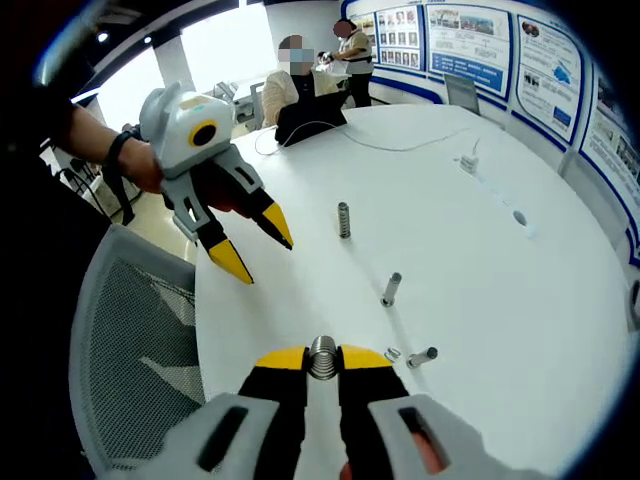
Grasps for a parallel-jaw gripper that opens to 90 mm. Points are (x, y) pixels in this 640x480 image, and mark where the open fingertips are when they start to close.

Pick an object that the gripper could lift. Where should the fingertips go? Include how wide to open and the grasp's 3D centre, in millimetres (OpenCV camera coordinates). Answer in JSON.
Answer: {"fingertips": [[386, 276], [396, 309]], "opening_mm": 40, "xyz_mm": [71, 47, 211]}

